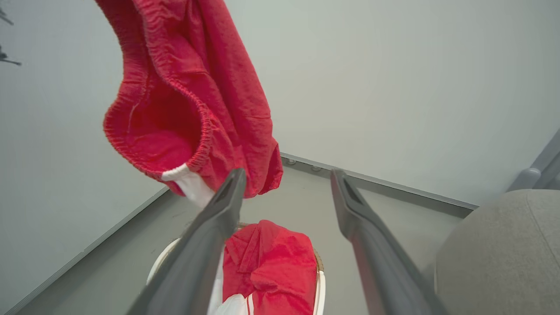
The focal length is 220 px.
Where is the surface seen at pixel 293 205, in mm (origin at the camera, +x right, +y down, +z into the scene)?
(46, 159, 701)

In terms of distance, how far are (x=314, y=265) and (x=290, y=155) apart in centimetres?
45.4

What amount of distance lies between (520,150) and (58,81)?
98.8 cm

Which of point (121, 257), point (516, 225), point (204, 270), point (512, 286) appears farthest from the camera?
point (121, 257)

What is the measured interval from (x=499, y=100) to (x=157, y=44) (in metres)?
0.65

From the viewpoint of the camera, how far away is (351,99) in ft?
1.94

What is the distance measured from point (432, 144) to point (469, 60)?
211 millimetres

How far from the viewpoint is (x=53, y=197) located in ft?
1.34

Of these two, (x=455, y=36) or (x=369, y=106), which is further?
(x=369, y=106)

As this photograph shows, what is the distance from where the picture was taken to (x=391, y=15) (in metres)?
0.46

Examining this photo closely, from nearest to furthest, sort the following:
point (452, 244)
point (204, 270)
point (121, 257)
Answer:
point (204, 270)
point (452, 244)
point (121, 257)

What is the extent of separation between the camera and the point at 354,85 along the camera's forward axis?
1.866ft

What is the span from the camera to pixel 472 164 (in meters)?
0.54

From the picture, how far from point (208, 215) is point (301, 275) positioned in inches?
13.93

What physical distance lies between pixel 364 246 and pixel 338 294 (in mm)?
517

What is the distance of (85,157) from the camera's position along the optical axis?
0.45m

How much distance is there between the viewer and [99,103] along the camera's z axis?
446mm

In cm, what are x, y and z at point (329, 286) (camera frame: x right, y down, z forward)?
(11.6, 30.3, 49.5)

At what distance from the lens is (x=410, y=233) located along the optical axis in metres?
0.61

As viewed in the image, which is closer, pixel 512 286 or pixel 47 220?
pixel 512 286

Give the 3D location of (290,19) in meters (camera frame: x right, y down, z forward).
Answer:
(0.027, -0.356, 0.546)

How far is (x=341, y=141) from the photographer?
26.53 inches

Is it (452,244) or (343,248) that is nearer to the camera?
(452,244)
